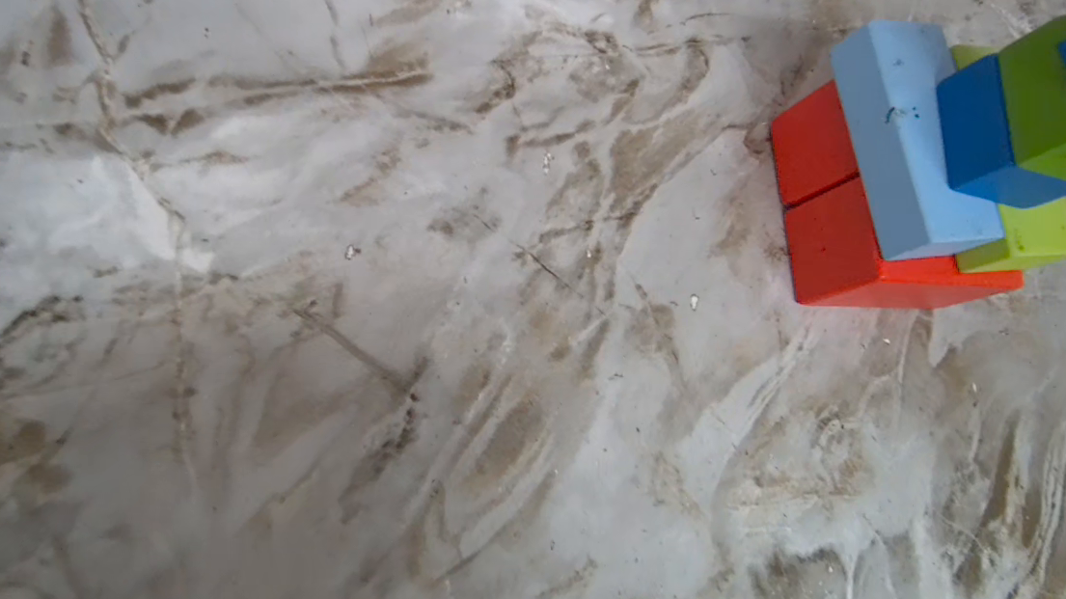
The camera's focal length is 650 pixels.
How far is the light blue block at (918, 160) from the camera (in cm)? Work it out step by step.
True span ≈ 6.3 cm
Endpoints: (876, 21), (947, 255)
Apparent span = √((947 - 876)² + (255 - 21)²) = 245 px
Depth = focal length · true span / apparent span = 650 · 6.3 / 245 = 16.7 cm
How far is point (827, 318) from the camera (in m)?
0.213
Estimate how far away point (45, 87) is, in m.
0.151
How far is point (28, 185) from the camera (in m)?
0.146
